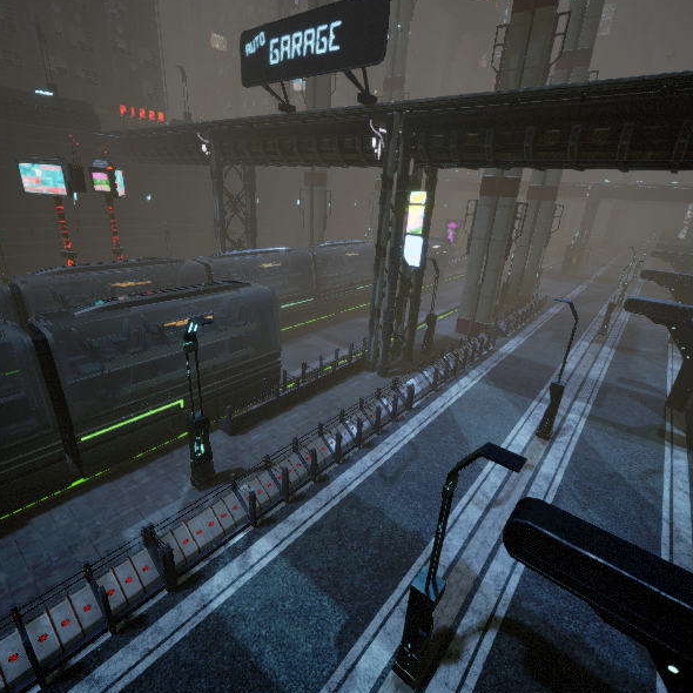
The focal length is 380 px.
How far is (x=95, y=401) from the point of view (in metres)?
13.4

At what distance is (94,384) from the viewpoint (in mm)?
13520

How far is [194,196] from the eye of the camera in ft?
119

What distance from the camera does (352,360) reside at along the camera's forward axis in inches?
811

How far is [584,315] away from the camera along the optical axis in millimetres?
33009

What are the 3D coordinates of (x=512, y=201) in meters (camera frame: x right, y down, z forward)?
(9.84, -8.62, 22.20)

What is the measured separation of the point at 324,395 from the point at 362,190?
45.4 m

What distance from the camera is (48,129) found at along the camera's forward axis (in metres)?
26.7

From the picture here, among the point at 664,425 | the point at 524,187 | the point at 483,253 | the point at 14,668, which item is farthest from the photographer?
the point at 524,187

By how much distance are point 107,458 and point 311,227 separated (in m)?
25.5

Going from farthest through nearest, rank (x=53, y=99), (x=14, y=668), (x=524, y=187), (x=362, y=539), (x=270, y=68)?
(x=524, y=187) > (x=53, y=99) > (x=270, y=68) > (x=362, y=539) > (x=14, y=668)

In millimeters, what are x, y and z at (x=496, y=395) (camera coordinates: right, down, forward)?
(7364, 2387, 18586)

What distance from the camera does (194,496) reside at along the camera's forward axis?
37.8 ft

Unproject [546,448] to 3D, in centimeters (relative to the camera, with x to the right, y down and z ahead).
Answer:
(787, 399, 1489)

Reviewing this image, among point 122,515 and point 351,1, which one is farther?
point 351,1

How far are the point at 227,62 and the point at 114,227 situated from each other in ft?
238

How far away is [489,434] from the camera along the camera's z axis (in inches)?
610

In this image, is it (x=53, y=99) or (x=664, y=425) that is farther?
(x=53, y=99)

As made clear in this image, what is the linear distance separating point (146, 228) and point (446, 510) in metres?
36.4

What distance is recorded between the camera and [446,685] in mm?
7512

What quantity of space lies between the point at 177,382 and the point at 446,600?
441 inches

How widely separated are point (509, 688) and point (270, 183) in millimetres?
45016
